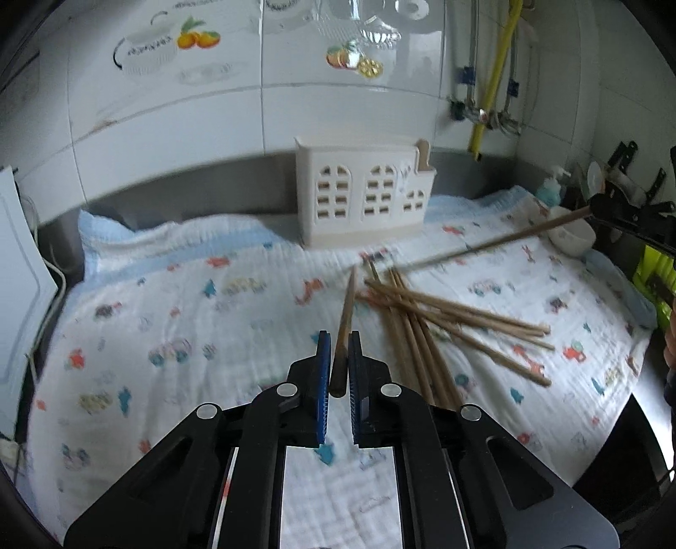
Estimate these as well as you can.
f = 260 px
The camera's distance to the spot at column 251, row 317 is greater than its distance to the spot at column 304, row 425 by 18.8 cm.
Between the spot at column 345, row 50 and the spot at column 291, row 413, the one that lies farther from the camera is the spot at column 345, row 50.
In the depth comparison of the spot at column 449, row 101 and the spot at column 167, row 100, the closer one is the spot at column 167, row 100.
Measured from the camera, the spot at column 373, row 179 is 30.6 cm away.
